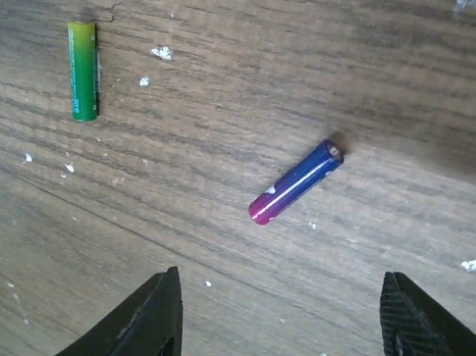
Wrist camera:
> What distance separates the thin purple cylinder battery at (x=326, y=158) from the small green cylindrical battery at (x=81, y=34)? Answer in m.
0.116
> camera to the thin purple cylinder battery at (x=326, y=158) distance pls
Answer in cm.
12.9
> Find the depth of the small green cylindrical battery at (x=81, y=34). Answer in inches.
6.2
